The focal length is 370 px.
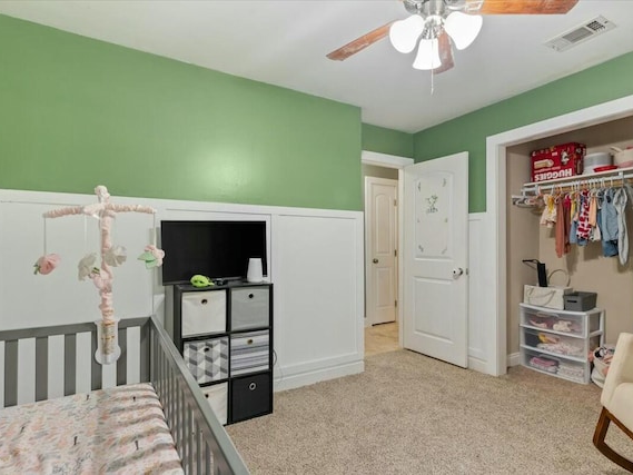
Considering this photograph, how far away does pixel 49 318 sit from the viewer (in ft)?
7.04

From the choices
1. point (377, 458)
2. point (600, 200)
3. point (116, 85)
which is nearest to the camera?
point (377, 458)

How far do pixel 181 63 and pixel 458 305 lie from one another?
9.74ft

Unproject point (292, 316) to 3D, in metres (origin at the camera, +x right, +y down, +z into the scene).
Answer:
(-0.19, 0.63, 2.94)

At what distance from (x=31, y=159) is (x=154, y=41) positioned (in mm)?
990

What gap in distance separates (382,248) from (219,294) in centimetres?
323

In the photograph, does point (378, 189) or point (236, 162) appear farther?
point (378, 189)

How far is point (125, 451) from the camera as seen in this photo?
1.22m

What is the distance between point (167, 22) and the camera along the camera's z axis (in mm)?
2091

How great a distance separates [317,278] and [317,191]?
722mm

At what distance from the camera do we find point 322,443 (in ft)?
6.87

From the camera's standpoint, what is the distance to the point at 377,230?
202 inches

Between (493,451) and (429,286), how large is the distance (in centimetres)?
181

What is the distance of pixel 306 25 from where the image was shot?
2.08m

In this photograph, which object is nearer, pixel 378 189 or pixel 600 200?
pixel 600 200

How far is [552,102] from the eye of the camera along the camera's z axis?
2765 millimetres

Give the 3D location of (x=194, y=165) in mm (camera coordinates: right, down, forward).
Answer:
(-844, -499, 2581)

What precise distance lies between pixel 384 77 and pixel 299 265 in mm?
1552

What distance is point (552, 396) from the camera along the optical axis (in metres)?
2.70

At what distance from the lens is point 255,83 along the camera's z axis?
9.27 ft

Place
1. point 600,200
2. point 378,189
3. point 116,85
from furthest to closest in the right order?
point 378,189 → point 600,200 → point 116,85

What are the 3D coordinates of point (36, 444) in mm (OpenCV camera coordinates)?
(-948, 701, 1274)
